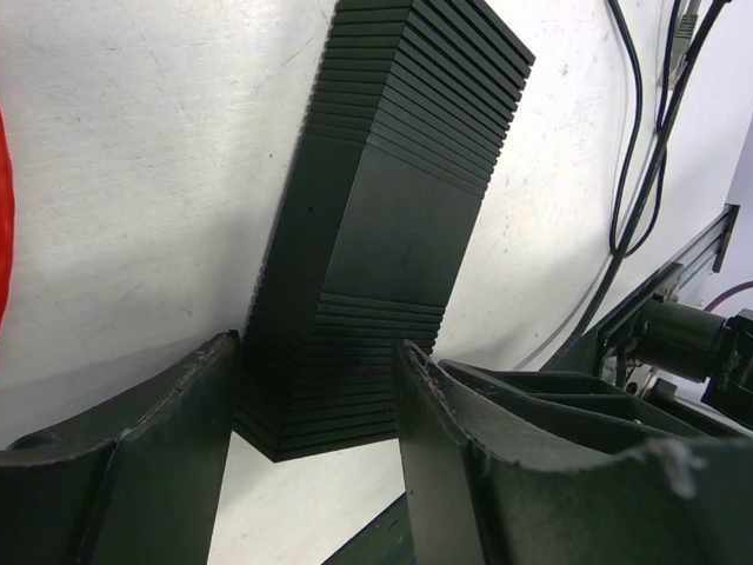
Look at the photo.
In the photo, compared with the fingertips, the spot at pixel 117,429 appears lower.
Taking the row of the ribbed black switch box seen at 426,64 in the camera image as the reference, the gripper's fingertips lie below it.
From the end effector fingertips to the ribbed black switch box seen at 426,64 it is 8.4cm.
